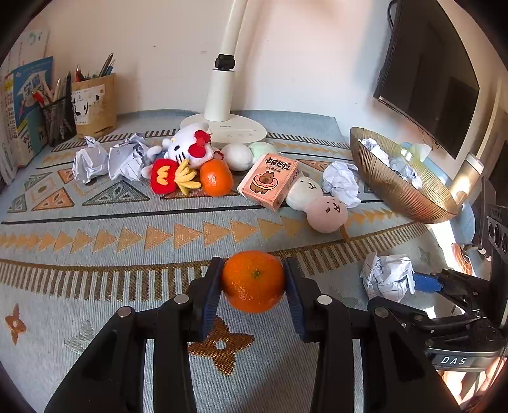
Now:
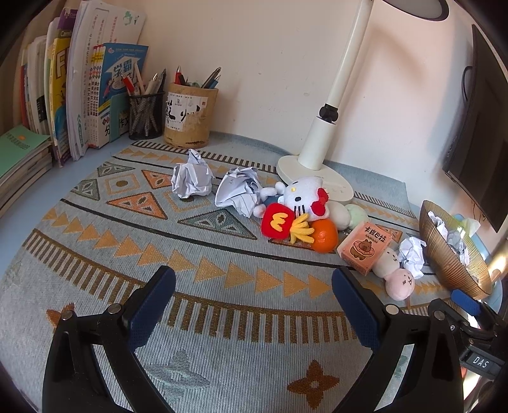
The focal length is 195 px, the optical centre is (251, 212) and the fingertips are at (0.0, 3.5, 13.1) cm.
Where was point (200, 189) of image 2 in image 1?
[97, 169]
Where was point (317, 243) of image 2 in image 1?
[207, 187]
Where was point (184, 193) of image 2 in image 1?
[86, 178]
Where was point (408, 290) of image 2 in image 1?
[337, 219]
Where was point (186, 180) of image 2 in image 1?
[85, 165]
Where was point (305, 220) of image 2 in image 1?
[187, 165]
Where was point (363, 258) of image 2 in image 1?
[265, 191]
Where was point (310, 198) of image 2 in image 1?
[187, 143]
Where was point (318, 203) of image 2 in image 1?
[195, 145]
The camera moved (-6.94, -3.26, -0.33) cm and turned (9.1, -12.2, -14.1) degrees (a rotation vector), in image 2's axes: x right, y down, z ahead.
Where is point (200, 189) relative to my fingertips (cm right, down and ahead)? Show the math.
Match in image 1: (97, 169)
Lens distortion: too large to triangulate
Depth ~ 22.3 cm
Right of the camera ~ -6.0 cm
Down from the camera ~ -2.6 cm
From the fingertips = (right, down, depth) - fingertips = (-6.0, -2.6, 22.3) - (0.0, 3.5, 13.1) = (-6.0, -6.1, 9.2) cm
Would closing now pinch that exact spot? no
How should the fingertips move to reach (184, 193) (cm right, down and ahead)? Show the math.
Match in image 1: (86, 178)
Lens distortion: too large to triangulate
Depth ~ 22.2 cm
Right of the camera ~ -8.0 cm
Down from the camera ~ -2.2 cm
From the fingertips = (right, down, depth) - fingertips = (-8.0, -2.2, 22.2) - (0.0, 3.5, 13.1) = (-8.0, -5.7, 9.1) cm
Would closing now pinch that exact spot? no
